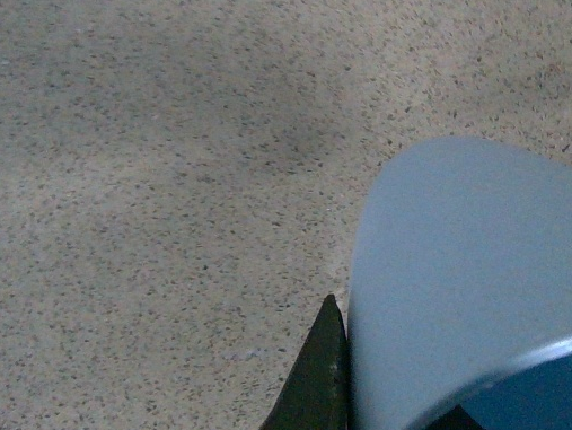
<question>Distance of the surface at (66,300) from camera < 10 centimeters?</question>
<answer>nope</answer>
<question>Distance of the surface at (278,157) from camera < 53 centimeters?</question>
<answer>yep</answer>
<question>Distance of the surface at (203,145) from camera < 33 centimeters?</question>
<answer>yep</answer>
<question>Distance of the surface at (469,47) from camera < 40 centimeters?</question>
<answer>yep</answer>
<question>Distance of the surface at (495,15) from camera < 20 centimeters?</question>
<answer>nope</answer>
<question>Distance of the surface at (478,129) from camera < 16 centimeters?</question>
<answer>nope</answer>
